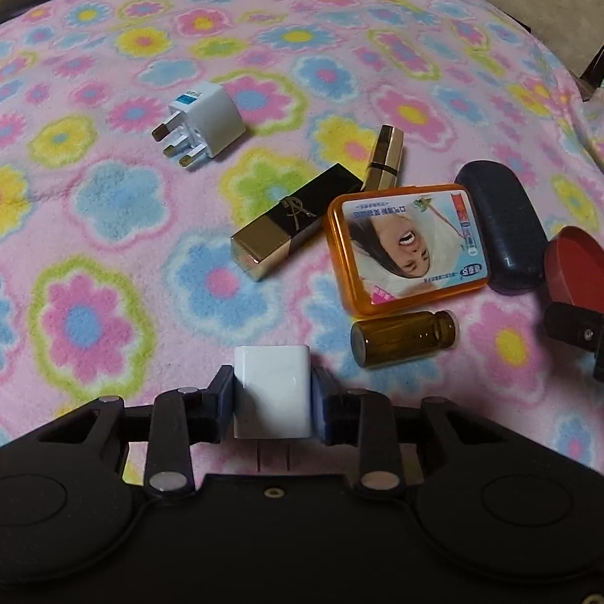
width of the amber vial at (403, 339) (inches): 0.9
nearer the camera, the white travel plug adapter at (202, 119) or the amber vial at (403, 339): amber vial
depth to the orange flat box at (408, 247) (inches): 6.3
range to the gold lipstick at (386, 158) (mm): 193
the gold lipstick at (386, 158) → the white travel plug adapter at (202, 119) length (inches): 4.2
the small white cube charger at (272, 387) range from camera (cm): 13.5
